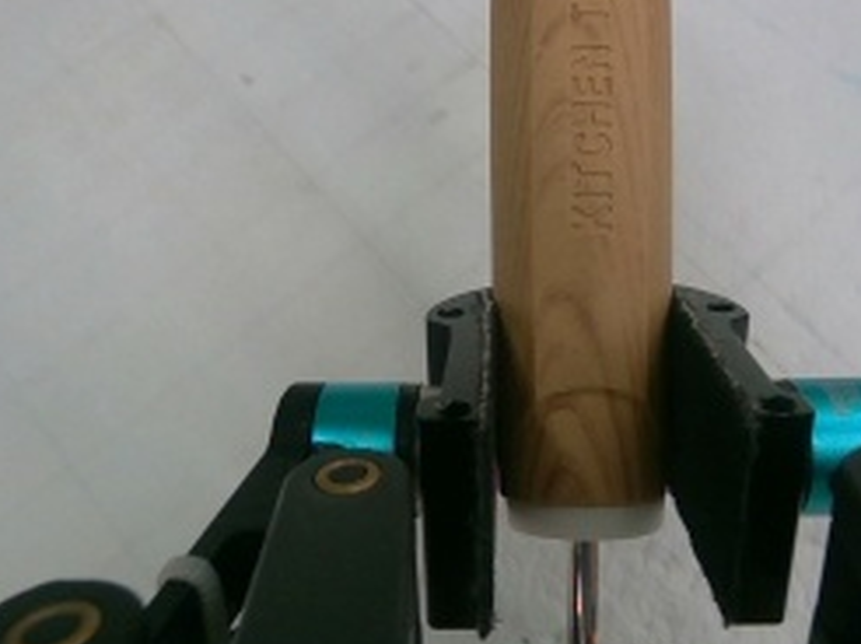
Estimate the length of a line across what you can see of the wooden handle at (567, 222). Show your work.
Actual span ≈ 2.2 cm
Endpoints: (495, 222), (670, 222)
Span in pixels = 670 − 495 = 175 px
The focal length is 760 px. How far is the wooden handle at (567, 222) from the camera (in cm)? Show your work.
Distance from the camera = focal length × actual span ÷ span in pixels = 760 × 2.2 ÷ 175 = 9.6 cm
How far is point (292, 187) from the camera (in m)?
0.161
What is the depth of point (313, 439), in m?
0.077
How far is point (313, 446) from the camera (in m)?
0.077
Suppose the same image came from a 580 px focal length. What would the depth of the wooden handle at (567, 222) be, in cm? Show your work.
Distance from the camera = focal length × actual span ÷ span in pixels = 580 × 2.2 ÷ 175 = 7.3 cm
